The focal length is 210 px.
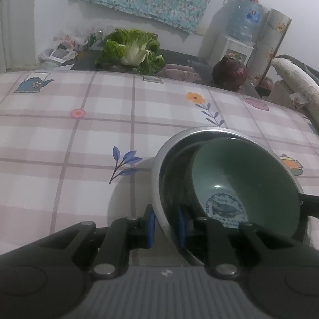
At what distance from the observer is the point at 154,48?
49.8 cm

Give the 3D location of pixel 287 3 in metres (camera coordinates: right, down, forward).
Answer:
(1.179, -1.465, 1.224)

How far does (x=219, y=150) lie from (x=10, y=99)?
316mm

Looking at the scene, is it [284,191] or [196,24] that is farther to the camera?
[196,24]

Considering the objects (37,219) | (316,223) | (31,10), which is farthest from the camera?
(31,10)

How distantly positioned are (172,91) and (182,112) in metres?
0.063

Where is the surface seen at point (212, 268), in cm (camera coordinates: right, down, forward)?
(1.7, 3.5, 5.9)

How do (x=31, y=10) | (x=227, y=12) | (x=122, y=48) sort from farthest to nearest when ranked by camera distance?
(x=227, y=12), (x=31, y=10), (x=122, y=48)

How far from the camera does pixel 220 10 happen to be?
1451mm

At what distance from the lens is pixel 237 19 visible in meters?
1.354

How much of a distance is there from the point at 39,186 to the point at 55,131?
0.082 m

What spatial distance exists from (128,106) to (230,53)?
65.10 inches

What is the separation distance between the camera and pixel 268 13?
1.335 meters

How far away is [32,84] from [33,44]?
1308mm

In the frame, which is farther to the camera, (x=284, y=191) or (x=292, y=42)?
(x=292, y=42)

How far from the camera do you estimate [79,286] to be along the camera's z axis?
4.9 cm

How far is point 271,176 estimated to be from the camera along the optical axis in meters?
0.196

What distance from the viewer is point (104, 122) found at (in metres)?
0.263

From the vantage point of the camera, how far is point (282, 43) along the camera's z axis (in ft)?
4.974

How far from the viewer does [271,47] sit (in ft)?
4.940

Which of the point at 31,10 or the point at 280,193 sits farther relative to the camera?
the point at 31,10

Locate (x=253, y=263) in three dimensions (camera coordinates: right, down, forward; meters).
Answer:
(0.035, 0.040, 0.066)

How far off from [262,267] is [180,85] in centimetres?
36.9
